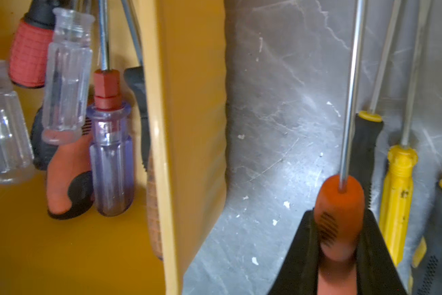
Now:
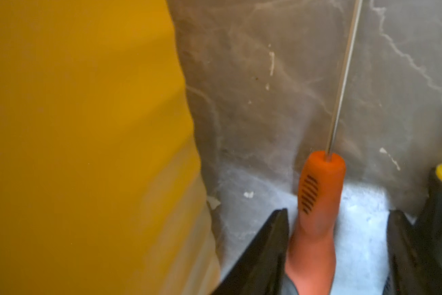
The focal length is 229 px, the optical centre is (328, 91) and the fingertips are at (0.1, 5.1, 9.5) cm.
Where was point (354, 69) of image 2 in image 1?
[310, 49]
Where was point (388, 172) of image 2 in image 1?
[333, 119]
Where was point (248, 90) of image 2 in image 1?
[245, 62]
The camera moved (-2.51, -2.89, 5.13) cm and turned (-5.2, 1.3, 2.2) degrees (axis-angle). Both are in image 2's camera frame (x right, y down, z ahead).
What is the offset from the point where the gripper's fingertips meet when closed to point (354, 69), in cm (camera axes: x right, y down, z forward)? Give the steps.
Same point in image 1: (310, 49)
Lens distortion: small
Corrected for the turn = (310, 49) rotated by (5.2, -1.3, -2.2) degrees = (302, 28)
Shift in x = 302 - 354 = -52 px
Pixels from centre = 302 - 328 = -26 px
Depth = (focal length * move right - pixels from centre * move ahead) / shift = (229 * (-2.51) - (-26) * 5.13) / (-52) = (-574.79 - (-133.38)) / (-52) = -441.41 / (-52) = 8.5 cm
Right of the camera = (x - centre x) * depth / focal length = (354 - 328) * 8.5 / 229 = 1.0 cm
Down from the camera = (y - centre y) * depth / focal length = (69 - 91) * 8.5 / 229 = -0.8 cm
From the fingertips = (right, down, depth) - fingertips = (1.0, -0.8, 8.5) - (0.1, 5.1, 9.5) = (0.9, -5.9, -1.0) cm
Between the fingers? no
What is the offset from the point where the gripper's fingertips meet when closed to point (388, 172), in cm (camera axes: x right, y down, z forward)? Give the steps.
Same point in image 1: (333, 119)
Lens distortion: small
Corrected for the turn = (333, 119) rotated by (5.2, -1.3, -2.2) degrees = (328, 98)
Shift in y = 98 - 172 = -74 px
Pixels from centre = 98 - 91 = 7 px
Depth = (focal length * move down - pixels from centre * move ahead) / shift = (229 * (-2.89) - 7 * 5.13) / (-74) = (-661.81 - 35.91) / (-74) = -697.72 / (-74) = 9.4 cm
Right of the camera ~ 2.5 cm
Down from the camera ~ 3.1 cm
From the fingertips = (right, down, depth) - fingertips = (2.5, 3.1, 9.4) - (0.1, 5.1, 9.5) = (2.4, -2.0, -0.1) cm
Between the fingers? maybe
